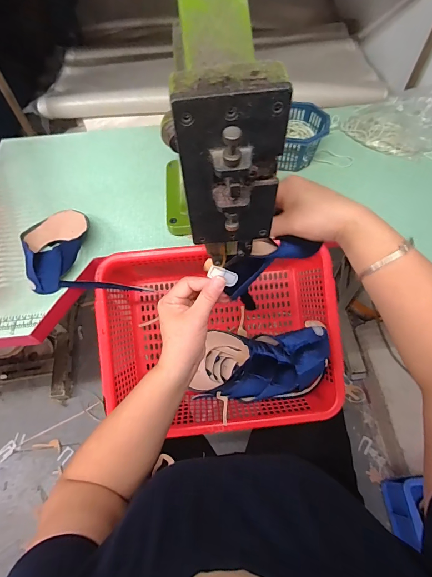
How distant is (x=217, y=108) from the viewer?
204 millimetres

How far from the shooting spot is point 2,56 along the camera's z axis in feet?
5.12

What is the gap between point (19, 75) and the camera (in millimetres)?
1670

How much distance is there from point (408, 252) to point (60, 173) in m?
0.67

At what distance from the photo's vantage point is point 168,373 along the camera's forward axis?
36.9 centimetres

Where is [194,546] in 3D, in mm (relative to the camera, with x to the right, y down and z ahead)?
(-17, 199, 252)

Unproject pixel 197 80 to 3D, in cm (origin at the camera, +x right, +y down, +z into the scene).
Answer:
(-1.1, -13.1, 20.6)

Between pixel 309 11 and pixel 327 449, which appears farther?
pixel 309 11

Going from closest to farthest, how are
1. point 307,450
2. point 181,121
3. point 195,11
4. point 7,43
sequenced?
point 181,121
point 195,11
point 307,450
point 7,43

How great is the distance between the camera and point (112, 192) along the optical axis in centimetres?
65.7

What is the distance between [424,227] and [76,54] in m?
1.82

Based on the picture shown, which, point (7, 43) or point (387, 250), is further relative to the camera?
point (7, 43)

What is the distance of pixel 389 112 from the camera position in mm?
693

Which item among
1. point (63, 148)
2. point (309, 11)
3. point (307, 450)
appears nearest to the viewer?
point (307, 450)

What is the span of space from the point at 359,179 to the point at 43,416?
4.029ft

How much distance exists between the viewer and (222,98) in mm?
200

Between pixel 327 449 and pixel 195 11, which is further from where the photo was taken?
pixel 327 449

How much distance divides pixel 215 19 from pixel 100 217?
43.3cm

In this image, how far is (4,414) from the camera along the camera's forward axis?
3.793ft

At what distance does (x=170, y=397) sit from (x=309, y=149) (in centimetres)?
52.3

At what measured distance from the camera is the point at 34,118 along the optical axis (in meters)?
1.49

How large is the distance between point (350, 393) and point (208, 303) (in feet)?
3.26

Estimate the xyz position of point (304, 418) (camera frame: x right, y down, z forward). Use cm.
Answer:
(15.6, 23.0, 57.6)
